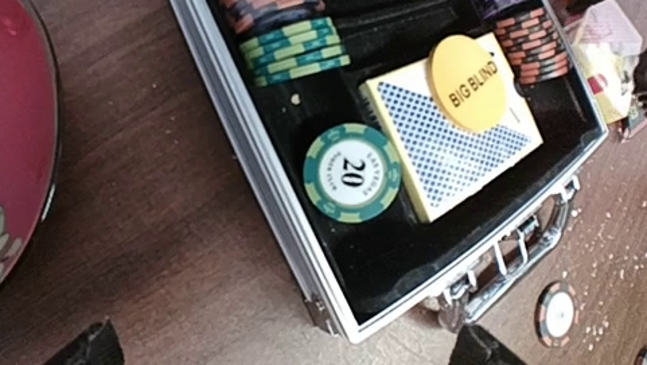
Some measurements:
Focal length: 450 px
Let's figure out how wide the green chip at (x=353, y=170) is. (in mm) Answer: 39
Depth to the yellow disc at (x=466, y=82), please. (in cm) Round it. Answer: 20
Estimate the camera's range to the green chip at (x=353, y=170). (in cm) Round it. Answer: 18
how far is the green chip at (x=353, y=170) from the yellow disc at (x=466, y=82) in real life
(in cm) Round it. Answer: 7
